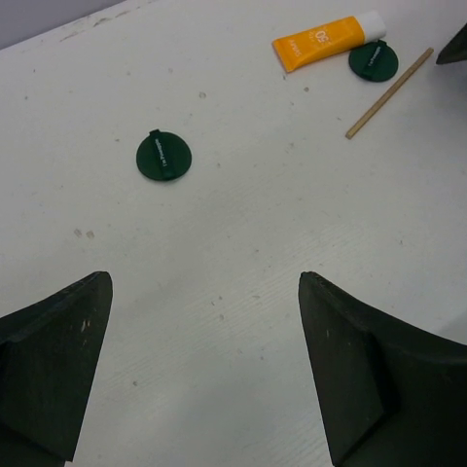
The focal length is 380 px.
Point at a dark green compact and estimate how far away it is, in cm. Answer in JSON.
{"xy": [162, 156], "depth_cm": 35.0}
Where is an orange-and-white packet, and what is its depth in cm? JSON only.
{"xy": [305, 48], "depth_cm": 39.4}
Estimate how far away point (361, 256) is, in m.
0.333
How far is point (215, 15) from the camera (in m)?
0.422
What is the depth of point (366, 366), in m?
0.081
